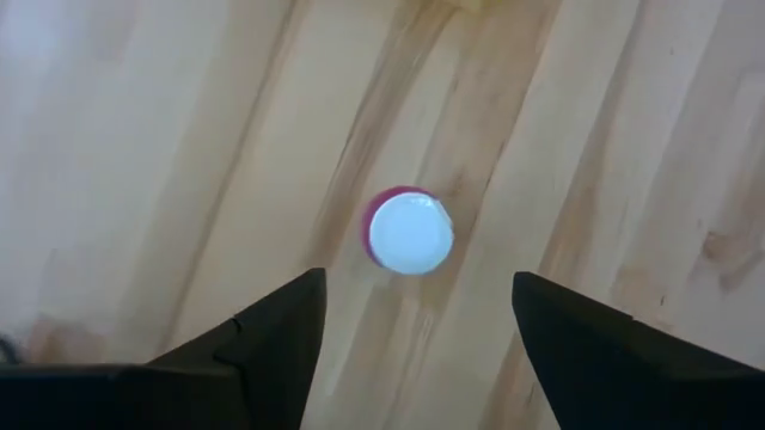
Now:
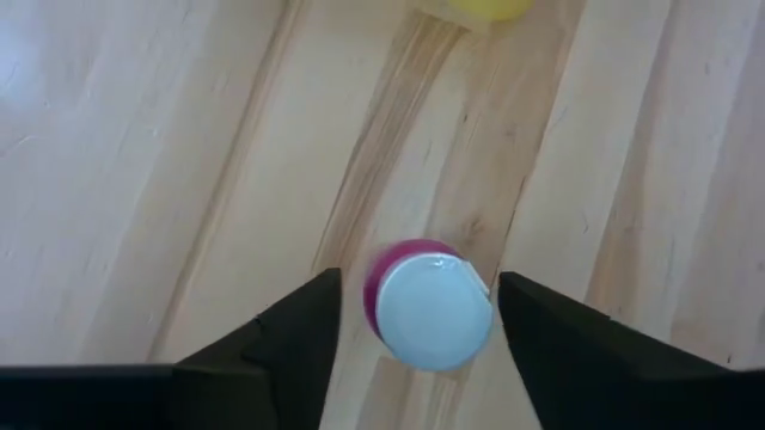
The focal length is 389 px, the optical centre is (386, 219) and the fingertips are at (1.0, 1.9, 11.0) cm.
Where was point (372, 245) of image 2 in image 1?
[371, 192]
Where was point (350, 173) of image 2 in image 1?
[355, 131]
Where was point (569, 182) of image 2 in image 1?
[542, 146]
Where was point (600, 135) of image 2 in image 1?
[571, 107]
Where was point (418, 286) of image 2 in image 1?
[400, 215]
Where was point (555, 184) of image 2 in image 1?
[529, 147]
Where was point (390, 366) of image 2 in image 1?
[381, 294]
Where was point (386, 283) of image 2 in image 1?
[376, 215]
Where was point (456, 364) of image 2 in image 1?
[428, 271]
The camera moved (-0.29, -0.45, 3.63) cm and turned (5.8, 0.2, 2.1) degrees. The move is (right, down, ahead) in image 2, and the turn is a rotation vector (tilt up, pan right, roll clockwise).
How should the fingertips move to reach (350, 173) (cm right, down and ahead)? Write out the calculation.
In image 1: (355, 131)
Lens distortion: small
Without the rotation = (355, 131) rotated by (-5.8, -0.2, -2.1) degrees = (352, 173)
Disparity in x = 352 - 350 = 2 px, too small to triangulate
Depth ≈ 18.6 cm
Right of the camera = (x - centre x) · depth / focal length = (350 - 386) · 18.6 / 389 = -1.7 cm
Down from the camera = (y - centre y) · depth / focal length = (173 - 219) · 18.6 / 389 = -2.2 cm
Offset = (right, down, depth) - fingertips = (-1.7, -2.2, 18.6) - (1.0, 1.9, 11.0) = (-2.7, -4.1, 7.6) cm
If I closed now, would that point be between the fingertips? no
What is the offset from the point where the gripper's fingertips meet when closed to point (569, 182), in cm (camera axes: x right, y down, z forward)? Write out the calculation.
In image 1: (542, 146)
Lens distortion: small
Without the rotation = (542, 146) rotated by (-5.8, -0.2, -2.1) degrees = (536, 181)
Disparity in x = 536 - 569 = -33 px
Pixels from centre = 536 - 386 = 150 px
Depth = (focal length · move right - pixels from centre · move ahead) / disparity = (389 · (-0.29) - 150 · 3.63) / (-33) = (-112.81 - 544.5) / (-33) = -657.31 / (-33) = 19.9 cm
Right of the camera = (x - centre x) · depth / focal length = (569 - 386) · 19.9 / 389 = 9.4 cm
Down from the camera = (y - centre y) · depth / focal length = (182 - 219) · 19.9 / 389 = -1.9 cm
Offset = (right, down, depth) - fingertips = (9.4, -1.9, 19.9) - (1.0, 1.9, 11.0) = (8.4, -3.8, 8.9) cm
If I closed now, would that point be between the fingertips? no
